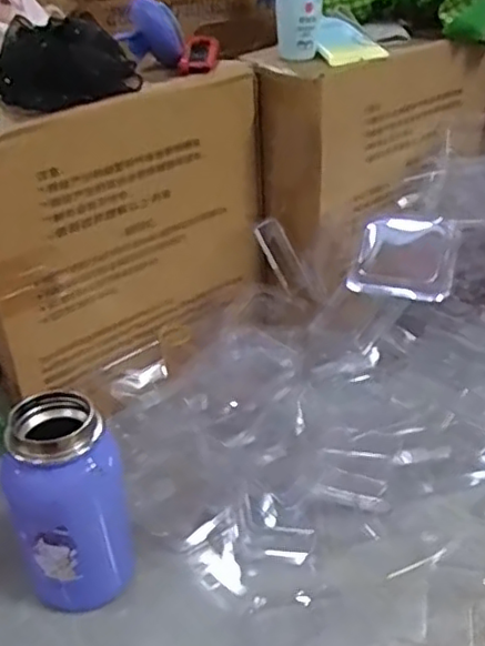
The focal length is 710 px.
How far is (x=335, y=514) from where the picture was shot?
523 millimetres

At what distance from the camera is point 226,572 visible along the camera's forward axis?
0.492 m

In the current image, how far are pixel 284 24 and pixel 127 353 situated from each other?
320 millimetres

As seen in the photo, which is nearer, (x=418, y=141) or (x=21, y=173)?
(x=21, y=173)

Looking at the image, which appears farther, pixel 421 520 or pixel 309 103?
pixel 309 103

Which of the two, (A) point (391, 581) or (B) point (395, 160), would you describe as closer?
(A) point (391, 581)

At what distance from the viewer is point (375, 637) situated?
1.465ft

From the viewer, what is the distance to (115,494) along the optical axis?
17.99 inches

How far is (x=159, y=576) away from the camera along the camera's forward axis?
19.35 inches

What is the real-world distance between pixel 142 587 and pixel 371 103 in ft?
1.541

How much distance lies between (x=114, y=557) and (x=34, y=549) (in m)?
0.052

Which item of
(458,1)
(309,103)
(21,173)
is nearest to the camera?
(21,173)

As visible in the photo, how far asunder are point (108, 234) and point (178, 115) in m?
0.113

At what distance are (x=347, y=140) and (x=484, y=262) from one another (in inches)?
7.64

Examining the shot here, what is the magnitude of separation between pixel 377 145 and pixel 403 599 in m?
0.422

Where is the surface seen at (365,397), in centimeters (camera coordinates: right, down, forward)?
(11.7, 7.2, 66.7)

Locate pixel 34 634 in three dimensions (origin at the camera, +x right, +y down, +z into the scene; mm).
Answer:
(-139, 209, 460)

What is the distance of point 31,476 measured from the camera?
1.342ft

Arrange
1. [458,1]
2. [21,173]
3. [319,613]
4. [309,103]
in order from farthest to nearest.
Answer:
[458,1]
[309,103]
[21,173]
[319,613]

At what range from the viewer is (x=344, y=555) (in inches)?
19.82

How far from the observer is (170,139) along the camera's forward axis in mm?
593

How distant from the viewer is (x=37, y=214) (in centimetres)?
53.3

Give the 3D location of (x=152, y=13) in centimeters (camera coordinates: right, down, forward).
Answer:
(-7.6, -26.0, 61.3)
